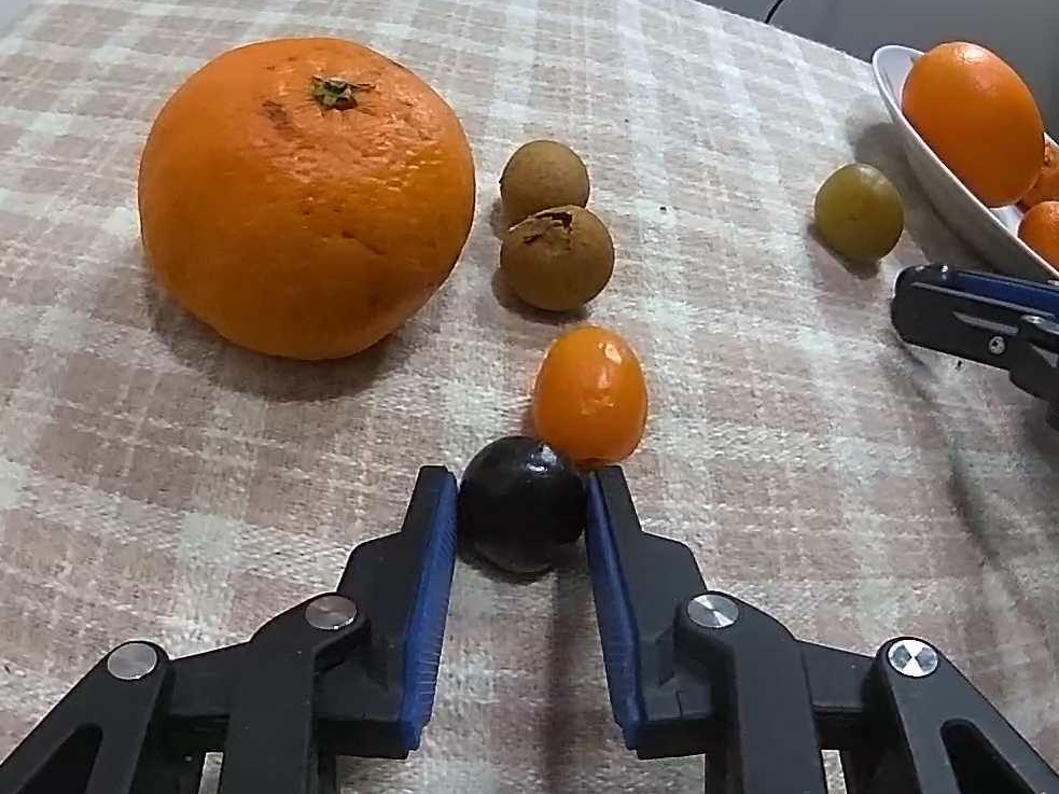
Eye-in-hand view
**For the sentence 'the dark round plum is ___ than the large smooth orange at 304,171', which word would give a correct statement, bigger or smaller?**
smaller

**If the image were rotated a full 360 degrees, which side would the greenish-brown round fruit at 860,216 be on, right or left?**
right

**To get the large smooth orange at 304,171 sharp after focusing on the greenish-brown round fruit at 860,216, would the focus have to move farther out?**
no

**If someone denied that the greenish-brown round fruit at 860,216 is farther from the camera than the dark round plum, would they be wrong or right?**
wrong

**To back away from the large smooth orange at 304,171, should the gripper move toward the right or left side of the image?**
right

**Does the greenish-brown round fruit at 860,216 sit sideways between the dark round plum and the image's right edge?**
yes

